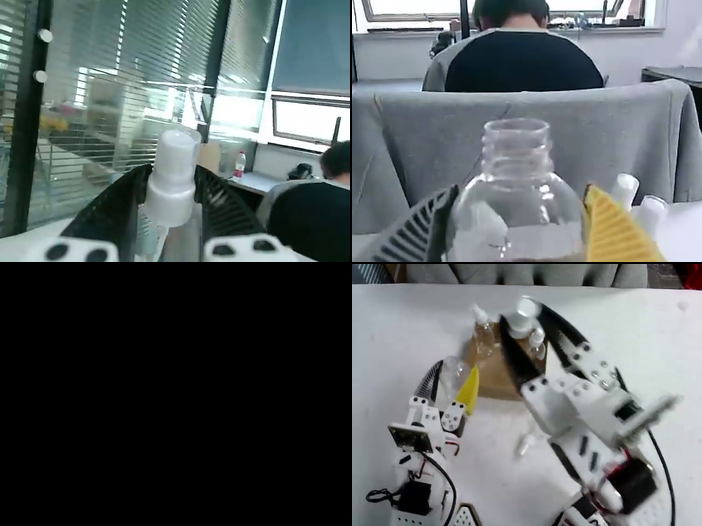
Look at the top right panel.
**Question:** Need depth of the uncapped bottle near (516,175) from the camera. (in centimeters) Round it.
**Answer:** 10 cm

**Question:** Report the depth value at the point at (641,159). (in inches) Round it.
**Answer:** 21 in

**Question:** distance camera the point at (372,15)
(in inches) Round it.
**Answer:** 75 in

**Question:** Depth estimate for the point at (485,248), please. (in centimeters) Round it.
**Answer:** 10 cm

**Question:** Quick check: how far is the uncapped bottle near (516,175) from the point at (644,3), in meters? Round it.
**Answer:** 2.31 m

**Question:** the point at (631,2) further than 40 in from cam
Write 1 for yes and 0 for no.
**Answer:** 1

